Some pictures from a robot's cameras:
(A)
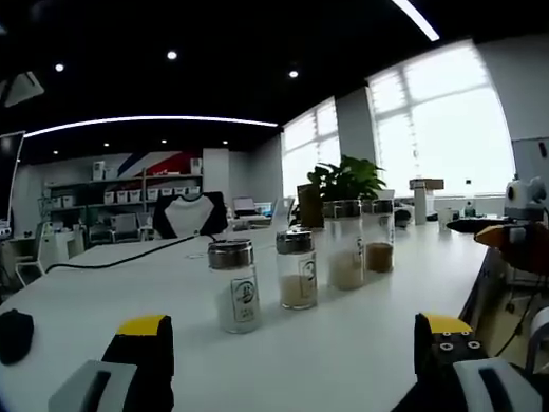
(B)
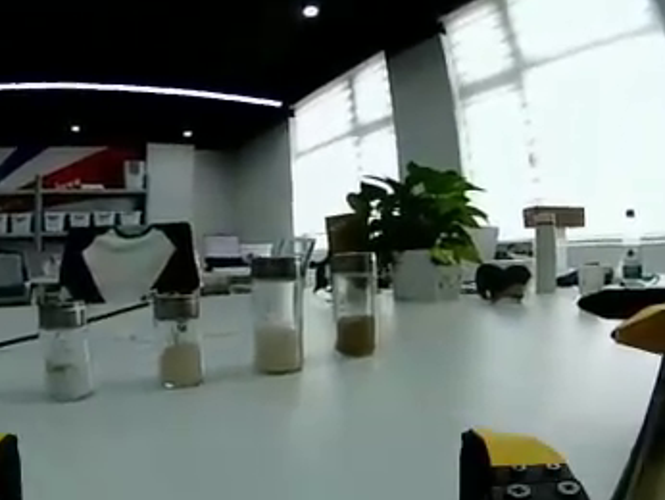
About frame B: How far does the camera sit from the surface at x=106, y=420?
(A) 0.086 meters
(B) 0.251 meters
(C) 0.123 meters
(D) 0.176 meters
(B) 0.251 meters
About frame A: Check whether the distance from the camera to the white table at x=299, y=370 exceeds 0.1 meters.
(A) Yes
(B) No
(A) Yes
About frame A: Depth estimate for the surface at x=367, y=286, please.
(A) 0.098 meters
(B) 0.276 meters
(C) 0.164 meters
(B) 0.276 meters
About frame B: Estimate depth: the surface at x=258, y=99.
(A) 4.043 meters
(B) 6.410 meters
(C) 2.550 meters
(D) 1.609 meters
(A) 4.043 meters
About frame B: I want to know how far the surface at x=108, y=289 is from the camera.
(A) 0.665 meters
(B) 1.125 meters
(B) 1.125 meters
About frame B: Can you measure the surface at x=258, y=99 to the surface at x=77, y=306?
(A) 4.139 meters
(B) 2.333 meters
(A) 4.139 meters
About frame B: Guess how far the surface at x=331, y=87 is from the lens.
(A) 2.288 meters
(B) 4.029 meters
(B) 4.029 meters
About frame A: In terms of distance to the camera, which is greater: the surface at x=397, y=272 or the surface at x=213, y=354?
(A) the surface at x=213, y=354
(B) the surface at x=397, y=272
(B) the surface at x=397, y=272
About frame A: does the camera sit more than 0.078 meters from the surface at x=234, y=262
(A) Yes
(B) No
(A) Yes
